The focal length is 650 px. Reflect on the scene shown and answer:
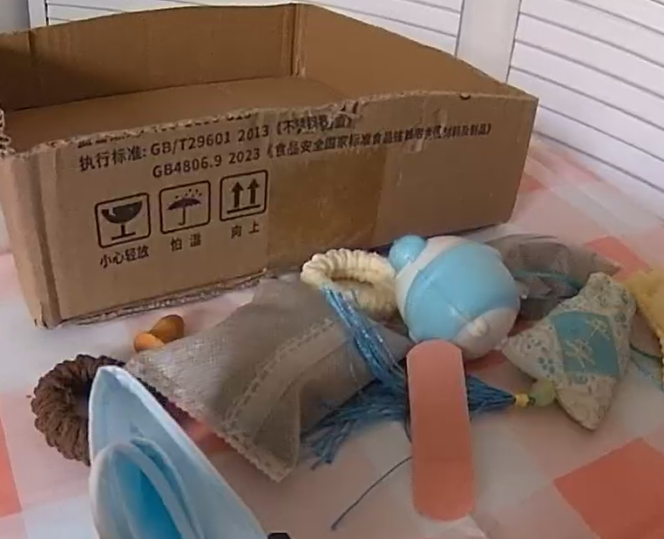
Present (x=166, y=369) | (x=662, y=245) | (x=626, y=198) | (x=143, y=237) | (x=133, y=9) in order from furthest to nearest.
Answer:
(x=133, y=9), (x=626, y=198), (x=662, y=245), (x=143, y=237), (x=166, y=369)

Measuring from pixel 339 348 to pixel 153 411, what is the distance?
3.66 inches

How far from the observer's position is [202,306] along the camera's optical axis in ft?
0.840

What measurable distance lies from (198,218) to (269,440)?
0.303 feet

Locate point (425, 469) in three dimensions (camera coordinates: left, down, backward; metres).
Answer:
(-0.031, 0.061, -0.196)

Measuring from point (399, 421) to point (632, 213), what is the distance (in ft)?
0.843

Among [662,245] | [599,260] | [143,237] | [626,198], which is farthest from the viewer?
[626,198]

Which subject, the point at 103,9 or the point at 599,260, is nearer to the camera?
the point at 599,260

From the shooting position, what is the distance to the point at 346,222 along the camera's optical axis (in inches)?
11.06

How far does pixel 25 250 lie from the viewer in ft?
0.680

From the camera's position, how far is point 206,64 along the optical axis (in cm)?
45.9

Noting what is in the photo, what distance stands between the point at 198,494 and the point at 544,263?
0.205m

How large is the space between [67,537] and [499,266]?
0.172 meters

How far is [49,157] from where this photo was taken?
193 millimetres

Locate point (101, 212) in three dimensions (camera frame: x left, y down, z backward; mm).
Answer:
(78, -21, -215)

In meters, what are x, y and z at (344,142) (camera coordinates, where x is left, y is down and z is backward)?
(-0.006, -0.051, -0.257)

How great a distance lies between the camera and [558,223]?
0.357m

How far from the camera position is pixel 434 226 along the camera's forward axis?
314mm

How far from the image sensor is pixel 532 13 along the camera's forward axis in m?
0.497

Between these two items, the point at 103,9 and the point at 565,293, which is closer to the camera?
the point at 565,293

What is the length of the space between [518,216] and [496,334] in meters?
0.144

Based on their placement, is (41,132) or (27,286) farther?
(41,132)

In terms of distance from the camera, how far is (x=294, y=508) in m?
0.183
